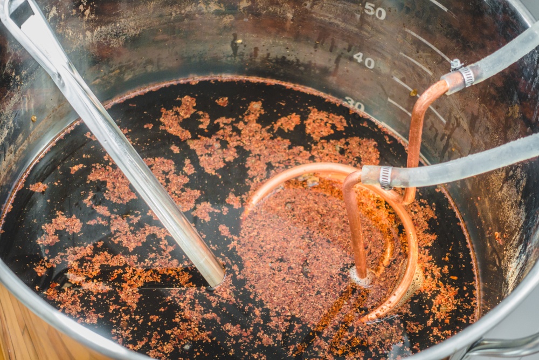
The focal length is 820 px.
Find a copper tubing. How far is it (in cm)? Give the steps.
Position in the image: (384, 195)
Edges: (298, 165), (413, 276)
Span in pixels = √((413 - 298)² + (276 - 165)²) = 160 px
Actual span ≈ 14.0 cm
Distance = focal length · actual span / span in pixels = 820 · 14.0 / 160 = 71.8 cm
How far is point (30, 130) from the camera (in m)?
0.762
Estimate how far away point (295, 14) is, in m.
0.779
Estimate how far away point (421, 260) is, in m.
0.718
